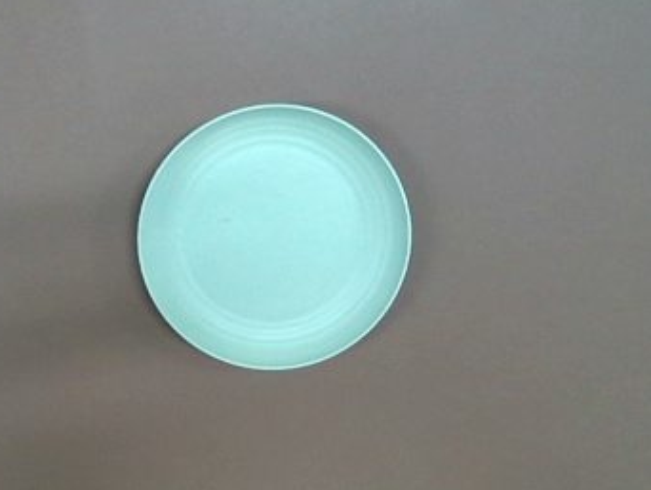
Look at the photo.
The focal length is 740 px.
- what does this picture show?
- a pale green round plate sitting on a plain greyish-brown surface.
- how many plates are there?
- there is one plate.
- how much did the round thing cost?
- can't tell from a photo
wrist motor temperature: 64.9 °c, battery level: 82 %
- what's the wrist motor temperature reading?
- 64.9 °c
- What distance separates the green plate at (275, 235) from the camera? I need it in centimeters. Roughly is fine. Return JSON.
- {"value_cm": 63}
